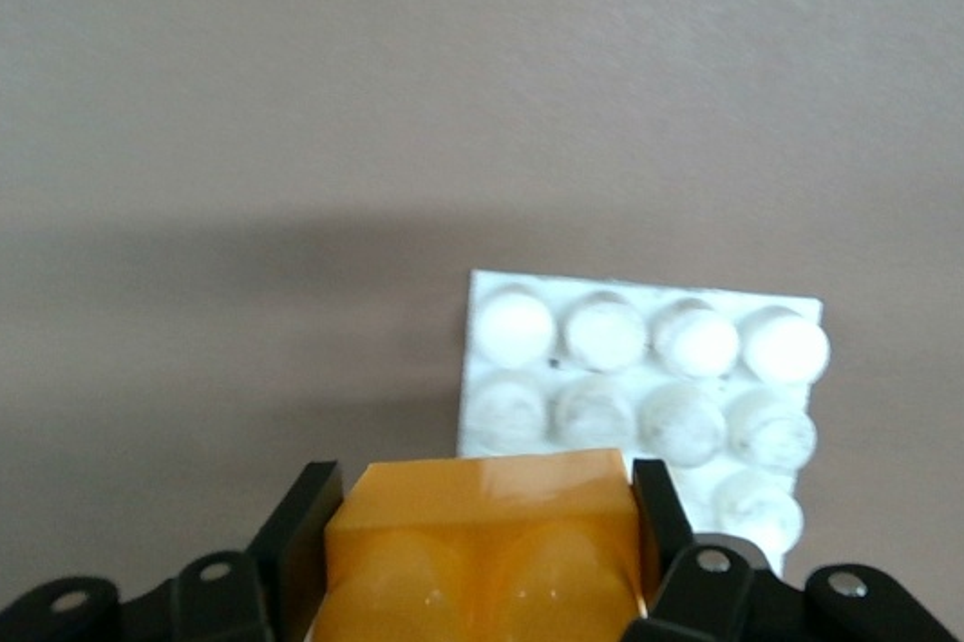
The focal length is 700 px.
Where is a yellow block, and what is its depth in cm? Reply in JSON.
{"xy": [456, 552], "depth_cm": 13.2}
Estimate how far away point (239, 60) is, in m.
0.242
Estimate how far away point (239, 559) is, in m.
0.115
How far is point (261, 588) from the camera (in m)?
0.111
